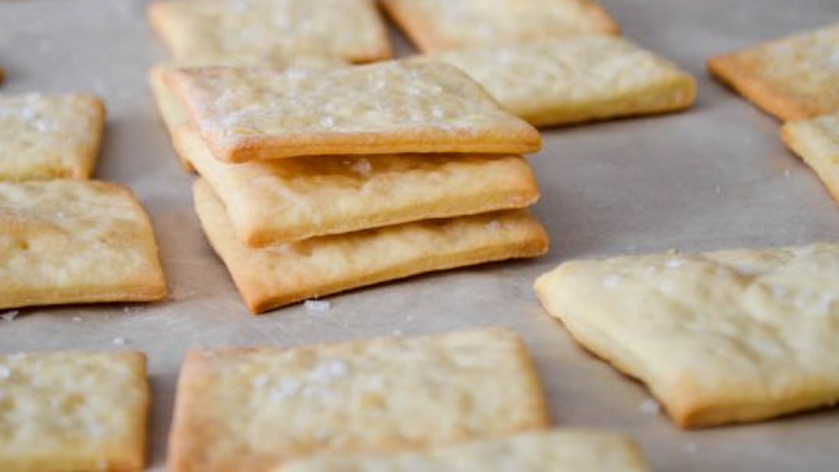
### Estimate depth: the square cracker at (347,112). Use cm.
31.4 cm

